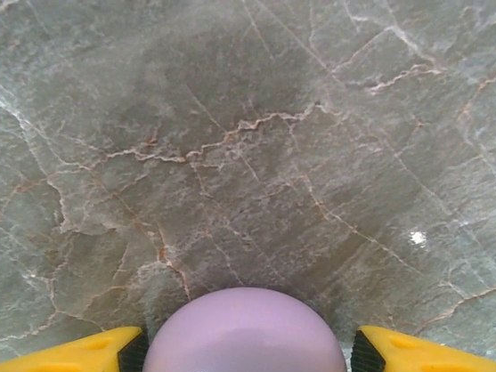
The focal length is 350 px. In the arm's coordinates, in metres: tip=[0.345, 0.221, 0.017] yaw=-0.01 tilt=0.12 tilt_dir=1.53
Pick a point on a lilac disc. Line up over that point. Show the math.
Lilac disc: pixel (244, 356)
Where the gripper would land: (248, 341)
Offset right in the image: about -0.001 m
Offset up in the image: about 0.009 m, ignoring height (the point only appears below the landing spot because of the viewpoint)
Image right, in the arm's axes = (cos(yaw), sin(yaw)) = (cos(-0.01), sin(-0.01)) = (1.000, -0.010)
Image up, in the arm's axes = (-sin(yaw), cos(yaw)) = (0.010, 1.000)
Move = offset right * image right + offset up * image up = -0.001 * (1.000, -0.010) + 0.009 * (0.010, 1.000) = (-0.001, 0.009) m
New position = tip + move = (0.345, 0.221) + (-0.001, 0.009) = (0.344, 0.230) m
Length of the move = sqrt((-0.001)^2 + 0.009^2) = 0.009 m
Lined up before the move (within 0.02 m)? 0.009 < 0.02, so yes
